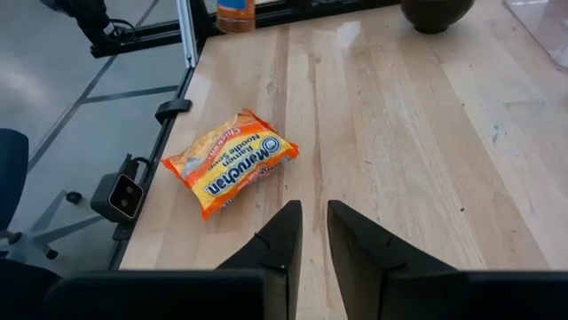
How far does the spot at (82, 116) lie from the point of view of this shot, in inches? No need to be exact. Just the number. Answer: 85
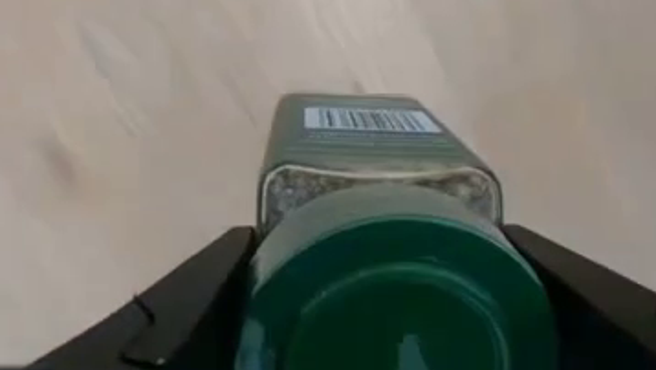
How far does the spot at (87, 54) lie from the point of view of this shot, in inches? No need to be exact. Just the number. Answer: 9
